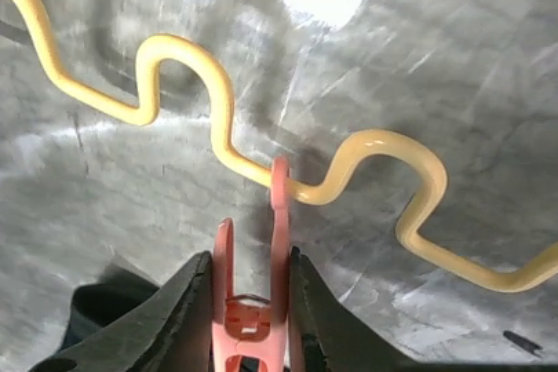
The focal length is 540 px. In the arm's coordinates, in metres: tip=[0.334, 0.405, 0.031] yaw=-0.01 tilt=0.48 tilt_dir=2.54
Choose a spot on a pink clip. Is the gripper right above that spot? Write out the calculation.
Pink clip: pixel (248, 321)
Spot straight below the gripper: (270, 236)
Gap right in the image ≈ 0.002 m
Gap up in the image ≈ -0.013 m
Image right, in the arm's axes = (cos(yaw), sin(yaw)) = (cos(-0.01), sin(-0.01)) = (1.000, -0.010)
Image up, in the arm's axes = (-sin(yaw), cos(yaw)) = (0.010, 1.000)
Move = gap right × image right + gap up × image up = 0.002 × (1.000, -0.010) + (-0.013) × (0.010, 1.000) = (0.002, -0.013) m
Goal = tip + move = (0.334, 0.405) + (0.002, -0.013) = (0.336, 0.392) m
Length of the move = √(0.002² + (-0.013)²) = 0.013 m
Lined up (within 0.02 m)? 0.013 < 0.02, so yes
